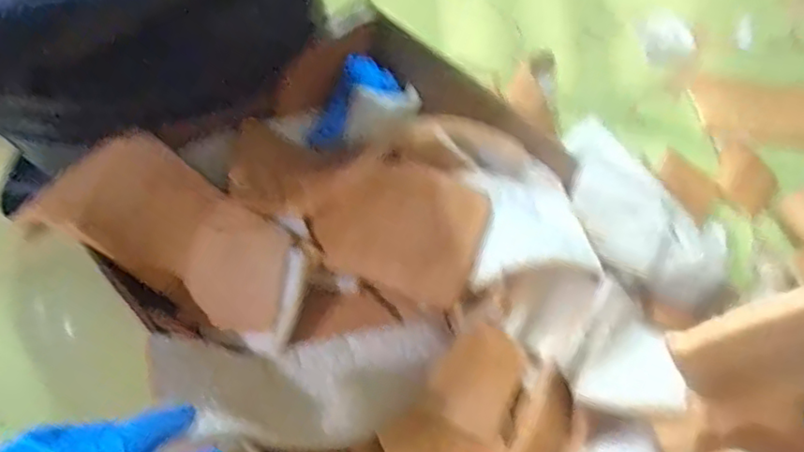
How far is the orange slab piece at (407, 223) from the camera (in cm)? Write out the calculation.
Opposite edges: (317, 188), (477, 254)
Real size ≈ 17.4 cm
Size in pixels = sqrt((477 - 317)^2 + (254 - 188)^2) = 173 px
Focal length ≈ 620 px
Depth = focal length * real size / size in pixels = 620 * 17.4 / 173 = 62.4 cm
